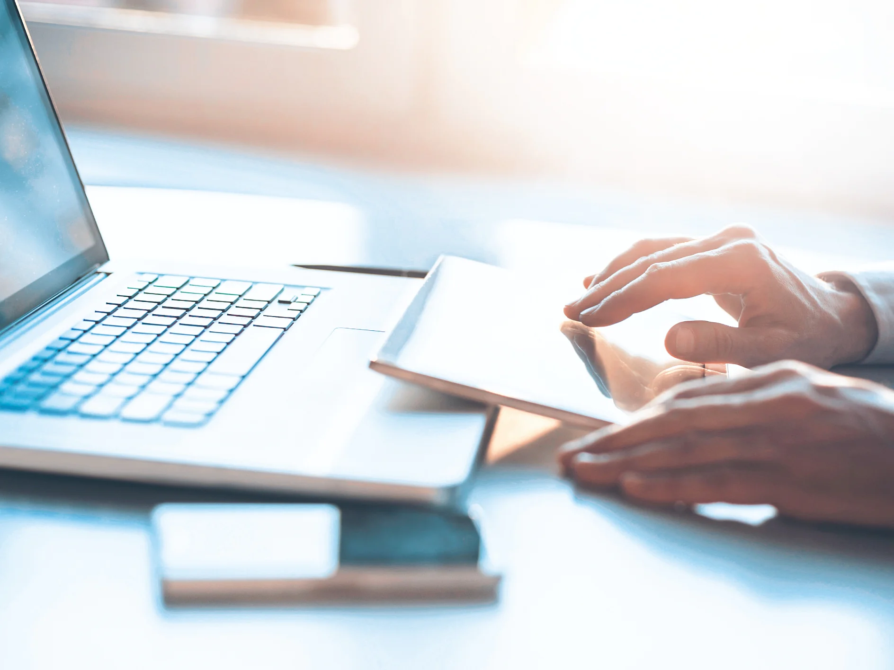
Determine the length of the smartphone seen at (318, 555). Measure in m. About 0.137 meters, I think.
Give me the depth of the smartphone seen at (318, 555). Measure in m. That's 0.435 meters.
